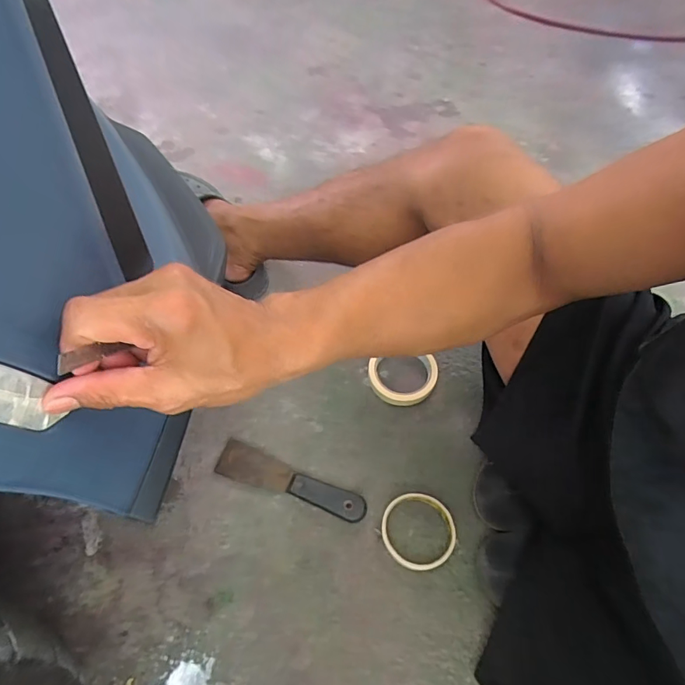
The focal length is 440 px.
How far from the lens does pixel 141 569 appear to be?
0.51 metres

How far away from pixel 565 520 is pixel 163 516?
0.45 m

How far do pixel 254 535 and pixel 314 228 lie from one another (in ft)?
1.30

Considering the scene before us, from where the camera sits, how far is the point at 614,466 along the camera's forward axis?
336mm

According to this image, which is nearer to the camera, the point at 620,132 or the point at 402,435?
the point at 402,435

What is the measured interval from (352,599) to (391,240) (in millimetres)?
423

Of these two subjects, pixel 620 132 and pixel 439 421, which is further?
pixel 620 132

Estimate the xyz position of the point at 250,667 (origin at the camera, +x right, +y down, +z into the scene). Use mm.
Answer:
(-97, 341, 461)

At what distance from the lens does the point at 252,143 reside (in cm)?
91.0

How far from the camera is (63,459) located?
0.843ft

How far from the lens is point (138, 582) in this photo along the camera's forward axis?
50.7 cm

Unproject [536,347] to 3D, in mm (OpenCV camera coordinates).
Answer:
(202, 5, 457)

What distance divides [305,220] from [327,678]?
1.737 feet

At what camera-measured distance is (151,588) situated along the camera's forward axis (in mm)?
503

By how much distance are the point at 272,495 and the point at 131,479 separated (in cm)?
23.9

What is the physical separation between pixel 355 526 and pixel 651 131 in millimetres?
1025

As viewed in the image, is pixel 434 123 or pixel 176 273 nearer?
pixel 176 273

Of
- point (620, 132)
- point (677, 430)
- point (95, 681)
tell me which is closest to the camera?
point (677, 430)

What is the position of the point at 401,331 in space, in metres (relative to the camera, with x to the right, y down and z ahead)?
(0.040, -0.008, 0.298)

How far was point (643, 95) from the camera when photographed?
40.03 inches

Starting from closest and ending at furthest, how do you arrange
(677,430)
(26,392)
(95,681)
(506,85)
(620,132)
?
(26,392)
(677,430)
(95,681)
(620,132)
(506,85)

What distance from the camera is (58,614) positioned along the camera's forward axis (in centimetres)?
49.2

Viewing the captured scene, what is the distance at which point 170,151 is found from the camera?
927mm
